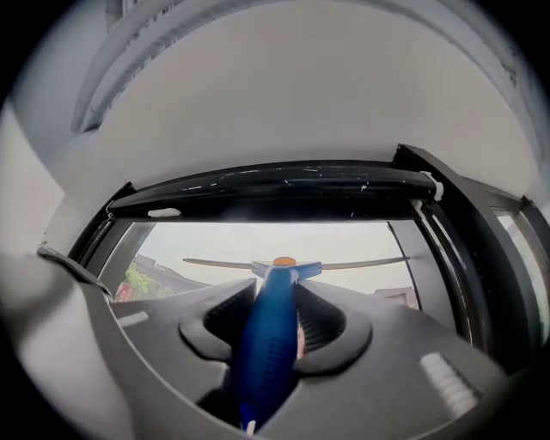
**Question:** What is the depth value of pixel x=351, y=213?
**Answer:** It's about 13 centimeters away.

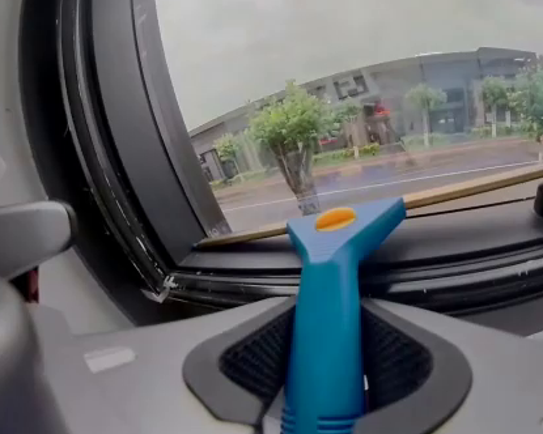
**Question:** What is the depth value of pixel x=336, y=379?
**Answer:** It's about 6 centimeters away.

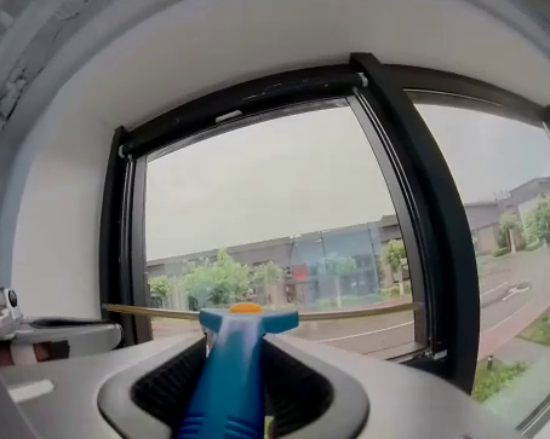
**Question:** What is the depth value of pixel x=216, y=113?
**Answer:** It's about 49 centimeters away.

